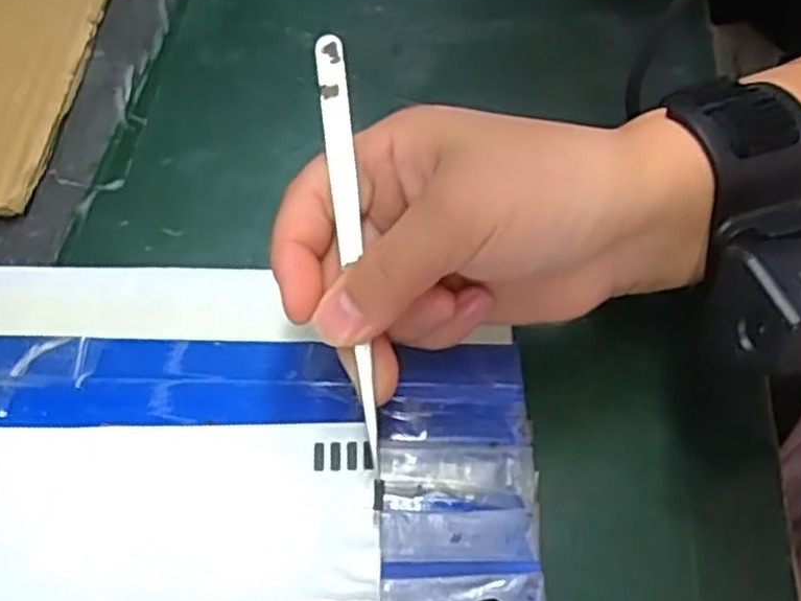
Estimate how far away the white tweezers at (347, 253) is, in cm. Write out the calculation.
Opposite edges: (327, 33), (378, 479)
Real span across the view ≈ 13.5 cm
Apparent span = √((378 - 327)² + (479 - 33)²) = 449 px
Focal length ≈ 790 px
Distance = focal length × real span / apparent span = 790 × 13.5 / 449 = 23.8 cm
